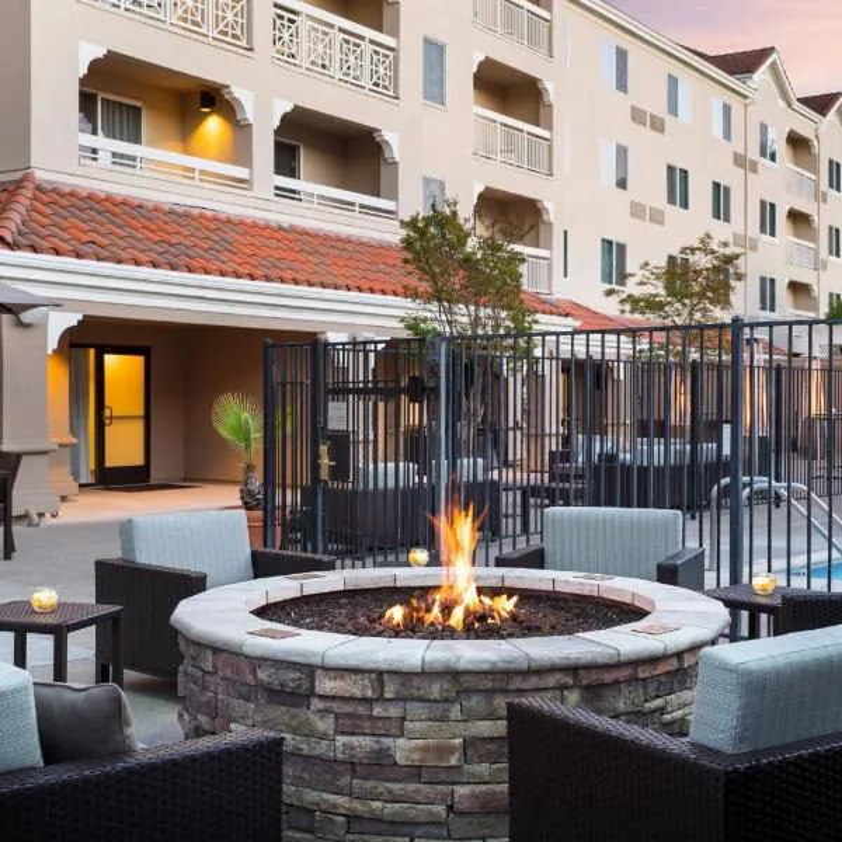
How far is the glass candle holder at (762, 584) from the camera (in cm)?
670.7
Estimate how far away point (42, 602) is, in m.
6.465
